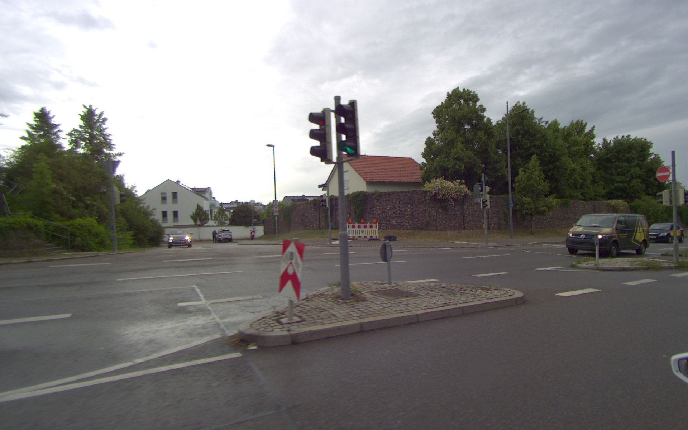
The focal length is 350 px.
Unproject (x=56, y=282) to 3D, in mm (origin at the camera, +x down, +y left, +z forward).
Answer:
(1416, 6602, 8017)

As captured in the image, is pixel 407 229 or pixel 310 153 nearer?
pixel 310 153

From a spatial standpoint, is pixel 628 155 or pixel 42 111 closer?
pixel 42 111

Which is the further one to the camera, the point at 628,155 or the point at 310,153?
the point at 628,155

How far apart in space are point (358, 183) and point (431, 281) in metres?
33.1

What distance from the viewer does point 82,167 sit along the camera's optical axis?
2430 centimetres

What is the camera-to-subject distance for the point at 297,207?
37038 mm

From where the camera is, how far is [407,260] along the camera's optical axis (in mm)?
12622

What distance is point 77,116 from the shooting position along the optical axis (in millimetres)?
39882

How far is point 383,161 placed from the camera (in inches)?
1762

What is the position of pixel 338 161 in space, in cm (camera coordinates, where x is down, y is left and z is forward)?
(-90, 14, 594)

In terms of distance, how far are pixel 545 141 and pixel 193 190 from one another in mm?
51509

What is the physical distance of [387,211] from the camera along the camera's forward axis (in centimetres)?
2616

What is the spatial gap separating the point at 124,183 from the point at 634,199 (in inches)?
2312

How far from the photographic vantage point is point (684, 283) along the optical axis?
339 inches

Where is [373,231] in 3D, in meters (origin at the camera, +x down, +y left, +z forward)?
(0.96, -1.93, 25.32)

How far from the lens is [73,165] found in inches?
996

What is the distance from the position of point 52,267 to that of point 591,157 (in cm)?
5853

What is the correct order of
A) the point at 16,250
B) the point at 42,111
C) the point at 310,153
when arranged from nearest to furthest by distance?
1. the point at 310,153
2. the point at 16,250
3. the point at 42,111

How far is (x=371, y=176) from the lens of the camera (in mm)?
39572

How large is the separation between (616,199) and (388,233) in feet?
112

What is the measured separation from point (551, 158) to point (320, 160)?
3752 centimetres

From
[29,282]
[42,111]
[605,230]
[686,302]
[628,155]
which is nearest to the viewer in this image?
[686,302]
